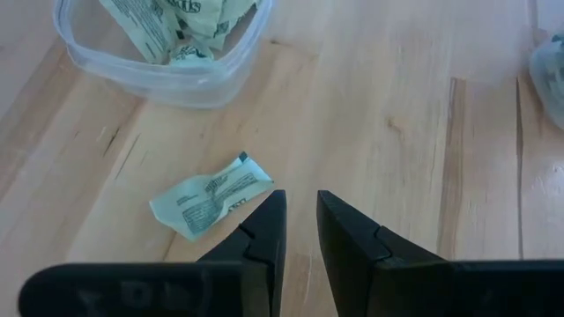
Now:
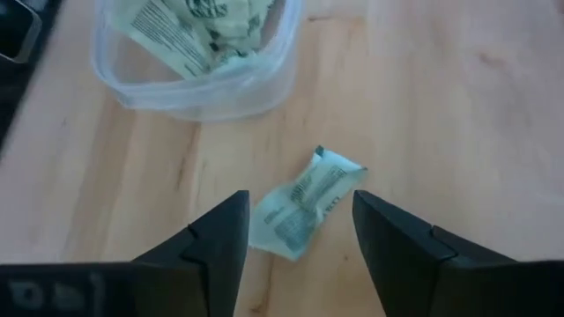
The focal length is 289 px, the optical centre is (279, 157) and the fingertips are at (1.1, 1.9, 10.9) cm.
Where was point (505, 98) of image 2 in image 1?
[393, 158]
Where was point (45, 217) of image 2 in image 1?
out of view
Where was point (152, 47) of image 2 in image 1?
[118, 17]
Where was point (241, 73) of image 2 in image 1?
[195, 73]
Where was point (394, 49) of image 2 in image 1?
[330, 91]
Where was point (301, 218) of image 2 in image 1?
[209, 208]
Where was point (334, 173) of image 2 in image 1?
[248, 178]
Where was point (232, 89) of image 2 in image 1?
[183, 83]
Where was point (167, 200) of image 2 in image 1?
[91, 160]
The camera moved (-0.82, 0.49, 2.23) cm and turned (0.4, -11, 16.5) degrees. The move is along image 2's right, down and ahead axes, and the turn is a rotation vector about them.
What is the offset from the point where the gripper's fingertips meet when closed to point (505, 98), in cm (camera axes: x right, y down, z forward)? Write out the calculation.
Same point in image 1: (393, 158)
Lens distortion: small
With the camera's turn undone = (393, 158) rotated by (-0.4, 11, -16.5) degrees = (458, 116)
Shift in x = 458 - 505 = -47 px
Pixels from centre = 458 - 279 = 179 px
Depth = (focal length * move right - pixels from centre * move ahead) / shift = (289 * (-0.82) - 179 * 2.23) / (-47) = (-236.98 - 399.17) / (-47) = -636.15 / (-47) = 13.5 cm
Right of the camera = (x - centre x) * depth / focal length = (505 - 279) * 13.5 / 289 = 10.6 cm
Down from the camera = (y - centre y) * depth / focal length = (98 - 157) * 13.5 / 289 = -2.8 cm
Offset = (right, down, depth) - fingertips = (10.6, -2.8, 13.5) - (1.1, 1.9, 10.9) = (9.5, -4.7, 2.6) cm
Would the fingertips close on that exact spot? no
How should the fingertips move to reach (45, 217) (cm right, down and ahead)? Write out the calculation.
Same point in image 1: out of view, so can't triangulate
Depth ≈ 16.2 cm
Right of the camera ≈ -13.3 cm
Down from the camera ≈ 3.4 cm
Offset = (right, down, depth) - fingertips = (-13.3, 3.4, 16.2) - (1.1, 1.9, 10.9) = (-14.4, 1.5, 5.3) cm
Would the fingertips close on that exact spot? no
